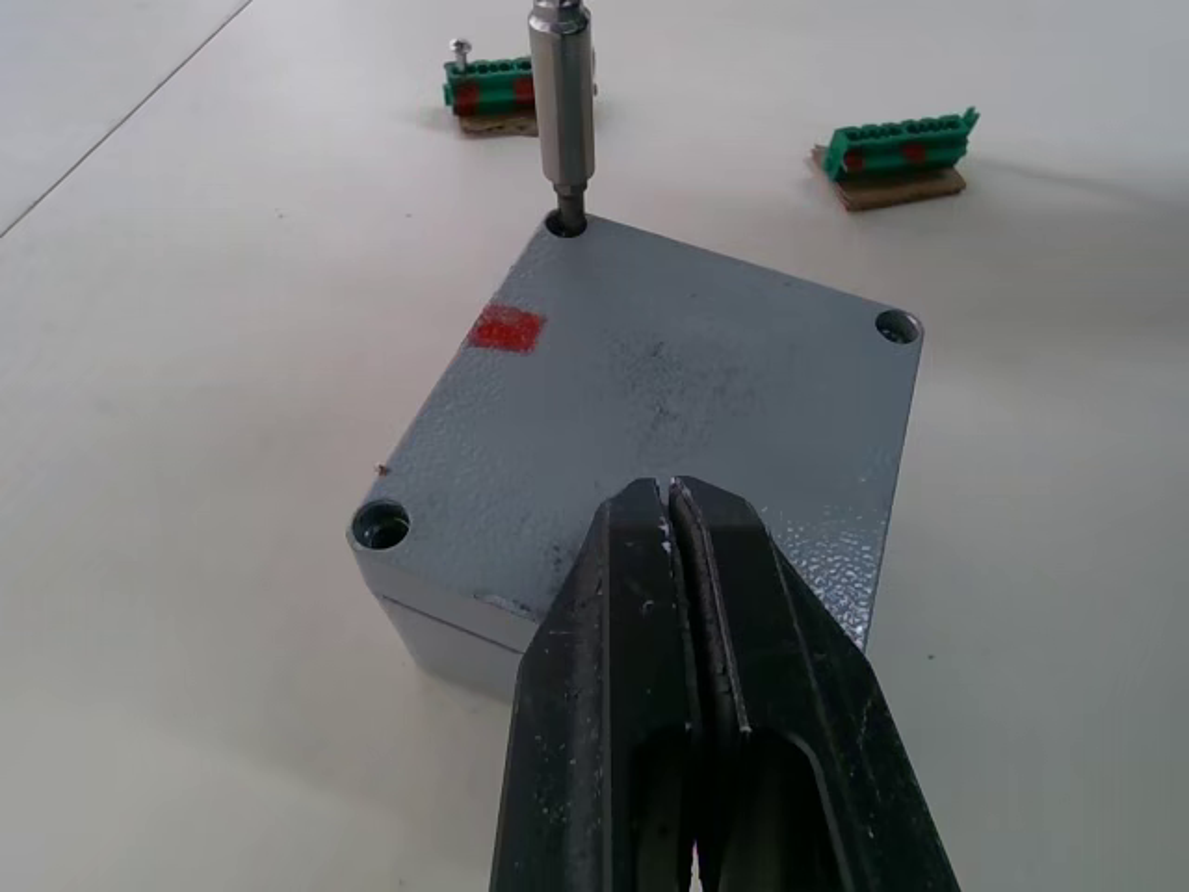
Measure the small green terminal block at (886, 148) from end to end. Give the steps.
Real size: about 4.7 cm
Edge pixels: (824, 158), (969, 136)
Size in the image = sqrt((969 - 824)^2 + (158 - 136)^2) = 147 px
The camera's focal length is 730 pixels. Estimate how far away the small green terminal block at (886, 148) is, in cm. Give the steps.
Depth = focal length * real size / size in the image = 730 * 4.7 / 147 = 23.3 cm
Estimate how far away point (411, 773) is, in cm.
14.6
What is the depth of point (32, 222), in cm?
22.9
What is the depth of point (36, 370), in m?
0.198
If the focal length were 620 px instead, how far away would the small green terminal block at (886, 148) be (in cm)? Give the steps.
Depth = focal length * real size / size in the image = 620 * 4.7 / 147 = 19.8 cm
